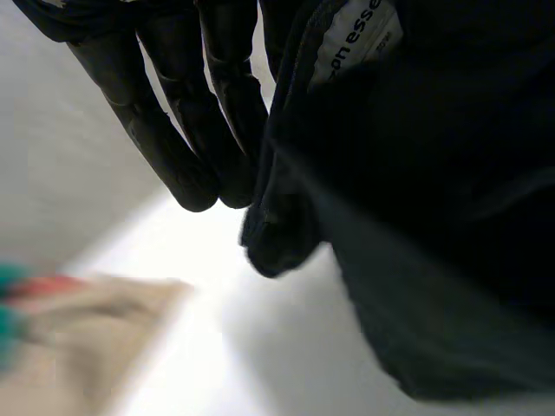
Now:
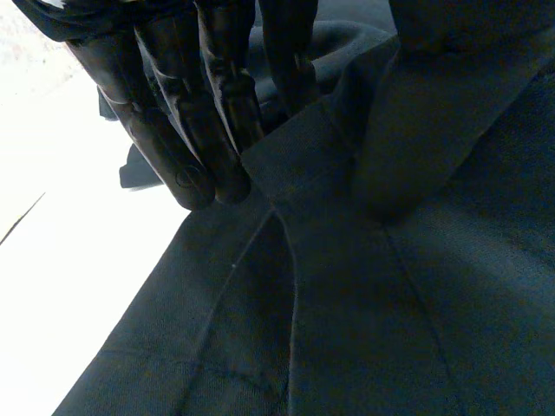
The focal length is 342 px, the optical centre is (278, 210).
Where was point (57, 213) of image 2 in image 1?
[195, 324]
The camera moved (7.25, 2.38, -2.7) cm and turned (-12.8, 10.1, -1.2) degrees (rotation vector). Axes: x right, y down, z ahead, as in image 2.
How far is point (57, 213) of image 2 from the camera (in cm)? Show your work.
In image 1: (195, 324)
Lens distortion: small
Without the rotation = (195, 324) rotated by (12.8, -10.1, 1.2) degrees = (132, 245)
Disparity in x = 132 - 57 = 75 px
Pixels from centre = 132 - 278 = -146 px
Depth = (focal length * move right - pixels from centre * move ahead) / disparity = (342 * 7.25 - (-146) * (-2.7)) / 75 = (2479.5 - 394.2) / 75 = 2085.3 / 75 = 27.8 cm
